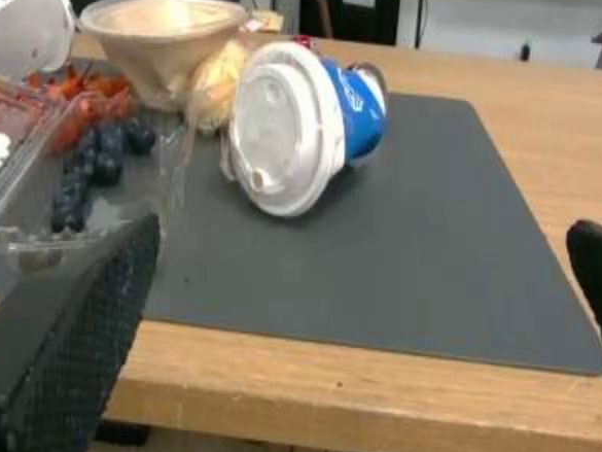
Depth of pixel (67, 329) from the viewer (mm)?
Roughly 81 mm from the viewpoint.
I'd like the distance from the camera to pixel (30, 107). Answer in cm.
Around 41.5 cm.
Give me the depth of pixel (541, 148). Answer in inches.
That's 19.5 in.
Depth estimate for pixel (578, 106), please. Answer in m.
I'd estimate 0.622 m.
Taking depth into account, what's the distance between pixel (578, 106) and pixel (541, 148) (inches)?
7.1 in
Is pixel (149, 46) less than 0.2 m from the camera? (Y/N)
N
